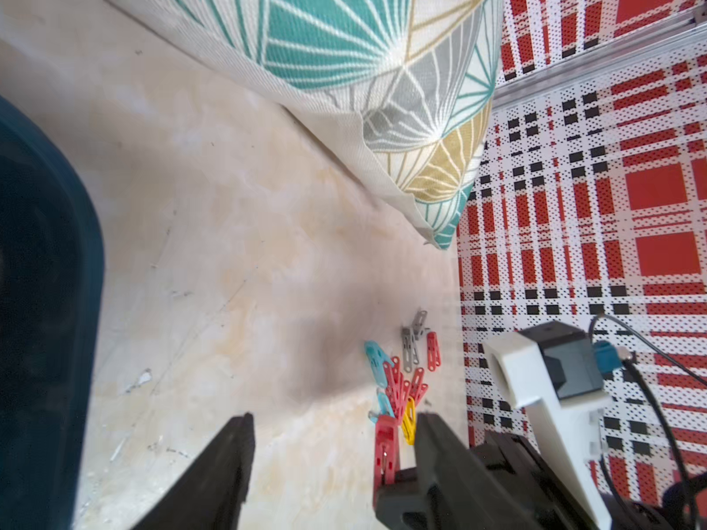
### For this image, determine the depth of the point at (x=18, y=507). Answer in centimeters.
about 8.9 cm

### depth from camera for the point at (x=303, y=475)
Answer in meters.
about 0.244 m

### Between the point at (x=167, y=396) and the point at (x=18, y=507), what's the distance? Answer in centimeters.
about 7.4 cm

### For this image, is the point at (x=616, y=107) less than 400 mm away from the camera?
no

